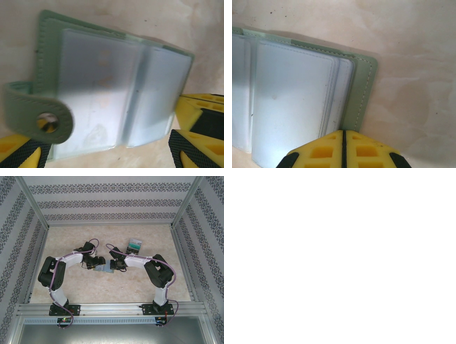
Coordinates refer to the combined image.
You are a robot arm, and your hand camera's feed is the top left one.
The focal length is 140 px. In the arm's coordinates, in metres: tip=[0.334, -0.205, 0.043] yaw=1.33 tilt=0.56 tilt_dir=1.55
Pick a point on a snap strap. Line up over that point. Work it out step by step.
Snap strap: at (42, 119)
Where the gripper would land: (97, 120)
Error right in the picture ~ -0.039 m
Error up in the picture ~ 0.029 m
Picture right, in the arm's axes = (cos(yaw), sin(yaw)) = (cos(1.33), sin(1.33)) = (0.238, 0.971)
Picture up, in the arm's axes = (-sin(yaw), cos(yaw)) = (-0.971, 0.238)
Move = error right * picture right + error up * picture up = -0.039 * (0.238, 0.971) + 0.029 * (-0.971, 0.238) = (-0.037, -0.031) m
Target = tip + move = (0.334, -0.205) + (-0.037, -0.031) = (0.297, -0.236) m
Distance to move = sqrt((-0.037)**2 + (-0.031)**2) = 0.048 m
Lined up before the move (within 0.02 m)? 0.048 >= 0.02, so no
